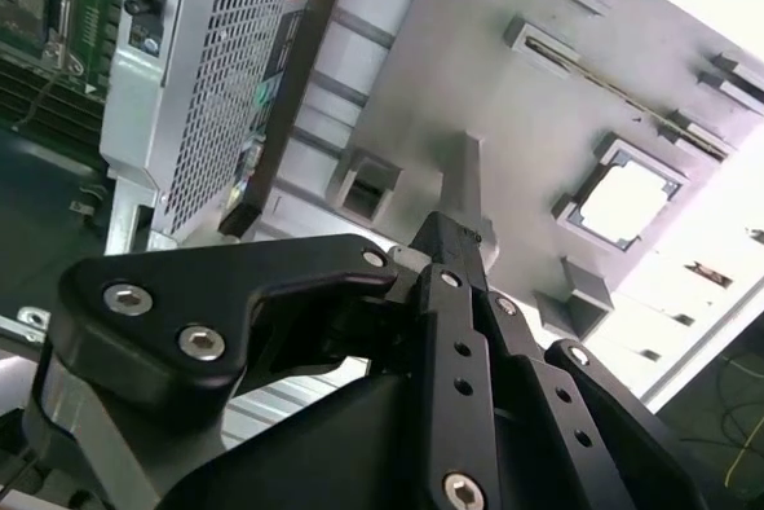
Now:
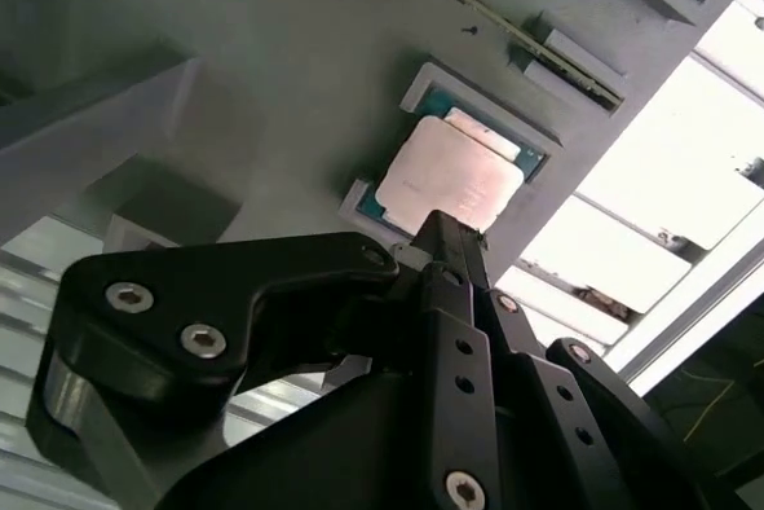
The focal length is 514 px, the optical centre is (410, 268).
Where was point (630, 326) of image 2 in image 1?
[724, 289]
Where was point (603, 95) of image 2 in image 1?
[716, 152]
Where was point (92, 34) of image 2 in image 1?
[426, 129]
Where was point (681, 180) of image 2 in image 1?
[757, 195]
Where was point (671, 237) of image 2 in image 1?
[750, 230]
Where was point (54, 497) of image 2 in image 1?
hidden
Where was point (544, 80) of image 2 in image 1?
[684, 147]
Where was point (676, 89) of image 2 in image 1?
[752, 144]
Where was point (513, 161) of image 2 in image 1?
[662, 188]
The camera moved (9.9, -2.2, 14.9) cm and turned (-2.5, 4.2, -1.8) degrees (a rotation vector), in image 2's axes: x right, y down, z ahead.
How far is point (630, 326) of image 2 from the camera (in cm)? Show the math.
Same point in image 1: (724, 289)
Lens distortion: small
Without the rotation = (724, 289) rotated by (2.5, -4.2, 1.8) degrees = (674, 275)
Parallax in y = 275 − 326 = -51 px
Pixels from centre = 275 − 268 = 7 px
Depth = (focal length × move down − pixels from centre × move ahead) / parallax = (514 × (-2.2) − 7 × 14.9) / (-51) = (-1130.8 − 104.3) / (-51) = -1235.1 / (-51) = 24.2 cm
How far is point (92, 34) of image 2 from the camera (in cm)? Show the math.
Same point in image 1: (426, 129)
Lens distortion: small
Without the rotation = (426, 129) rotated by (2.5, -4.2, 1.8) degrees = (393, 105)
Parallax in x = 393 − 92 = 301 px
Pixels from centre = 393 − 410 = -17 px
Depth = (focal length × move right − pixels from centre × move ahead) / parallax = (514 × 9.9 − (-17) × 14.9) / 301 = (5088.6 − (-253.3)) / 301 = 5341.9 / 301 = 17.7 cm
